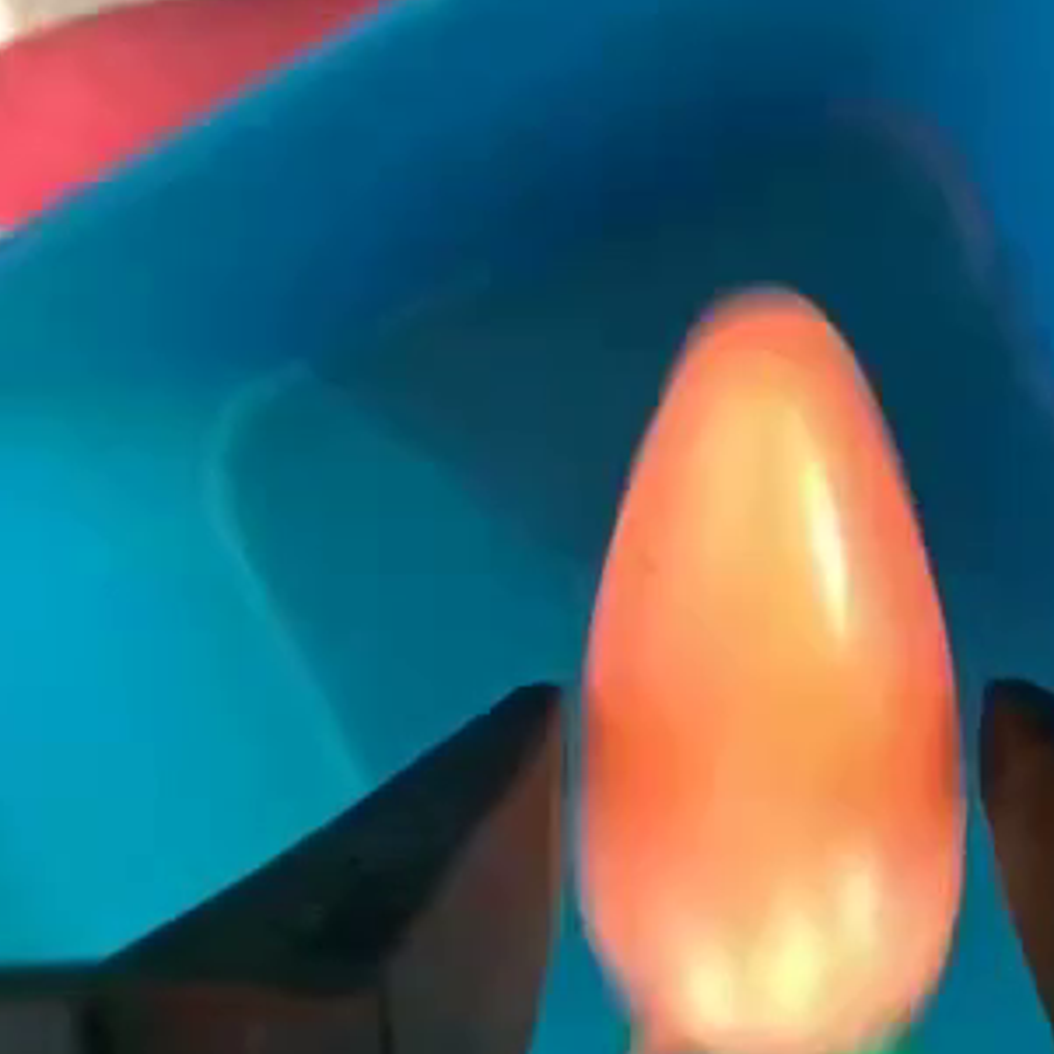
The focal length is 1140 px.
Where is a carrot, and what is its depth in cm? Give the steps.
Pixel: (772, 691)
Opposite edges: (583, 728), (957, 728)
Size in the image = 957 − 583 = 374 px
Real size ≈ 3.3 cm
Depth = focal length × real size ÷ size in the image = 1140 × 3.3 ÷ 374 = 10.1 cm
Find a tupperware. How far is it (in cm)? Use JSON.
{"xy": [64, 569], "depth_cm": 13.1}
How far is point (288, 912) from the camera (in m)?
0.063
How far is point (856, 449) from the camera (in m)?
0.095
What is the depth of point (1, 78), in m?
0.139
